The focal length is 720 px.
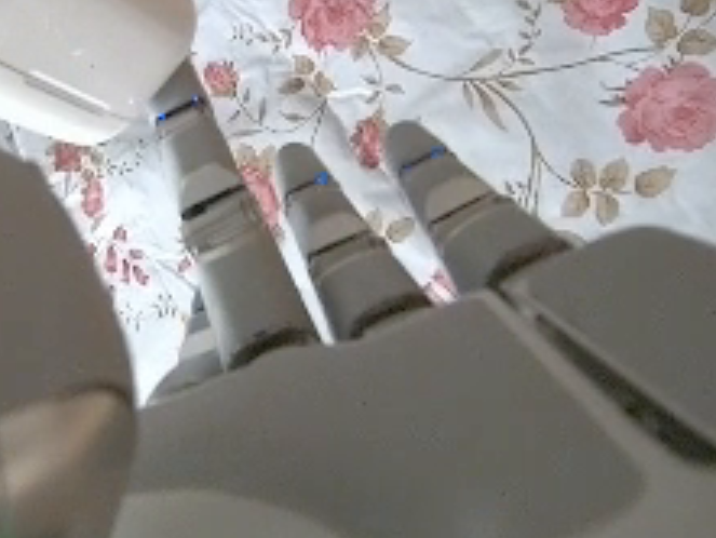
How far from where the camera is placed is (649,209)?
561mm

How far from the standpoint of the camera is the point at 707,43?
54.8 centimetres

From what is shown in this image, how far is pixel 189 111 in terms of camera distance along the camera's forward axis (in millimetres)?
152

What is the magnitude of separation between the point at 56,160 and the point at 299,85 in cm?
29.8

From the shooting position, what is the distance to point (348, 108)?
648 millimetres

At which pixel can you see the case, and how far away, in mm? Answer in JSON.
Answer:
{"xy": [72, 30], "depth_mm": 130}

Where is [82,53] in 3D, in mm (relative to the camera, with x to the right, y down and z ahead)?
(-55, -40, 134)

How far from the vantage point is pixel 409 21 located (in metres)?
0.625

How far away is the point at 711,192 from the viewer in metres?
0.548

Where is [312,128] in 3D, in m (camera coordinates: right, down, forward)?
(-0.044, -0.119, 0.656)

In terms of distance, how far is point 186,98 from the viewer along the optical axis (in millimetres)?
154

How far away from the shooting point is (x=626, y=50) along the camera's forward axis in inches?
22.26
